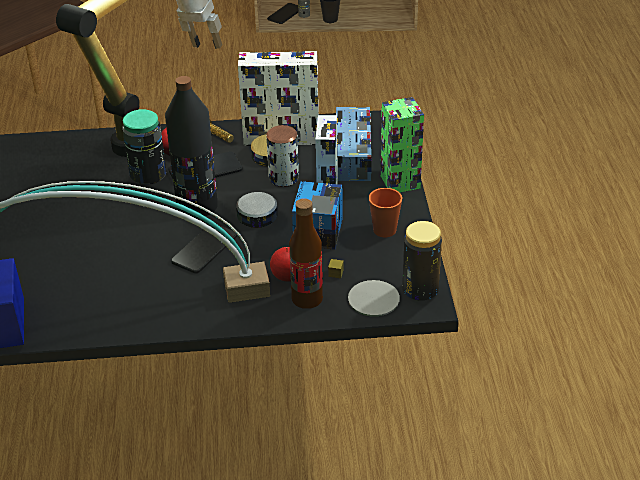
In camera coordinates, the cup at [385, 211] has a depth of 2.26 meters.
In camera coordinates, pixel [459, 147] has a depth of 3.60 meters.
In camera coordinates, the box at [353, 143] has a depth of 2.46 meters.
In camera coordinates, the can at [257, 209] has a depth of 2.34 meters.
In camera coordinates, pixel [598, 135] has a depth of 3.64 meters.
